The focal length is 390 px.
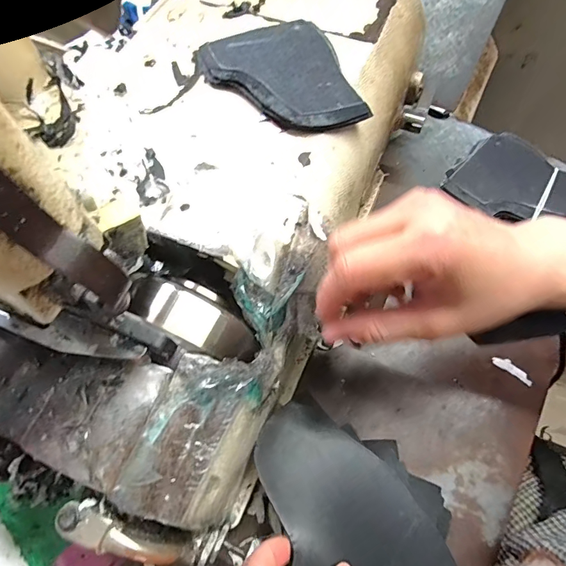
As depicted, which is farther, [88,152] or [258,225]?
[88,152]

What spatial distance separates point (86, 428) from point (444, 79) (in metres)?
0.491

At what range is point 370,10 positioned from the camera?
328 millimetres

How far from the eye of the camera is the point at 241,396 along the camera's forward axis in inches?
8.39

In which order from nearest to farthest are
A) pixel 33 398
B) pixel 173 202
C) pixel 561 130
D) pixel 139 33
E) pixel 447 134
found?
pixel 33 398, pixel 173 202, pixel 139 33, pixel 447 134, pixel 561 130

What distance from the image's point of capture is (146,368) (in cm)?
19.8

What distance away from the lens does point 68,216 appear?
132 millimetres

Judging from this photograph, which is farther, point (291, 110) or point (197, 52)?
point (197, 52)

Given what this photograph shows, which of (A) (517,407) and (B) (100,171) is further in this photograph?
(A) (517,407)

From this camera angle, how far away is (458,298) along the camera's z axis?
0.606 feet

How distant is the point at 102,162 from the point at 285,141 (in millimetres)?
122

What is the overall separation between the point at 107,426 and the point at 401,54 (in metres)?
0.360

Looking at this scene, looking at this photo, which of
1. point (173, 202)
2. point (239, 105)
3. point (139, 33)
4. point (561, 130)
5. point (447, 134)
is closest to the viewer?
point (173, 202)

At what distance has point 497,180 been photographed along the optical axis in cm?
34.4

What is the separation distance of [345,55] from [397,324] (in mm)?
223

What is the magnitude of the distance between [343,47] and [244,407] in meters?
0.278

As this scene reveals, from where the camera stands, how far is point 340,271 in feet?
0.615

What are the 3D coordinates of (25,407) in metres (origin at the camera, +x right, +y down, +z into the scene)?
(-0.129, 0.062, 0.196)

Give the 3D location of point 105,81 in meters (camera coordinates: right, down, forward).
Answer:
(-0.131, -0.149, 0.289)

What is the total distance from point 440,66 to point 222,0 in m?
0.260

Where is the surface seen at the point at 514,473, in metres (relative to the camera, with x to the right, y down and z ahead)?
(0.179, 0.147, 0.303)

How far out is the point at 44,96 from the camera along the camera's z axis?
27.9 centimetres

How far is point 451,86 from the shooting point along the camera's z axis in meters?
0.452
